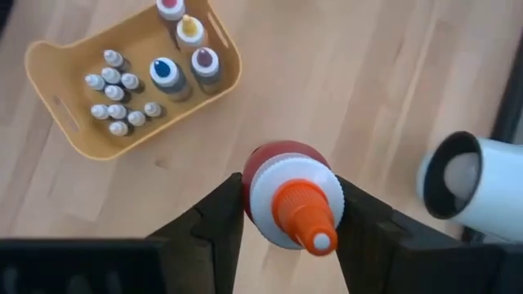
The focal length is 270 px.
- Which way across the photo must the orange tray at x=59, y=64 be dragged so that it reaches the orange-tipped bottle at x=295, y=200? Answer right or left.
- Right
- In image coordinates, is the yellow-tipped bottle at x=191, y=33 located right or left of the orange-tipped bottle at x=295, y=200?
- Left
- Benchmarked against the yellow-tipped bottle at x=191, y=33, is the orange-tipped bottle at x=295, y=200 farther or closer from the viewer's standpoint?
- Closer
- In the image, should the yellow-tipped bottle at x=191, y=33 move up or down to reach the orange-tipped bottle at x=295, y=200?
- Down
- If the orange-tipped bottle at x=295, y=200 is your reference, is the orange tray at x=59, y=64 up or down in this image?
- Up
- Suppose the orange tray at x=59, y=64 doesn't move. Would the orange-tipped bottle at x=295, y=200 have to travel farther from the camera or closer to the camera to reach it?
- Farther
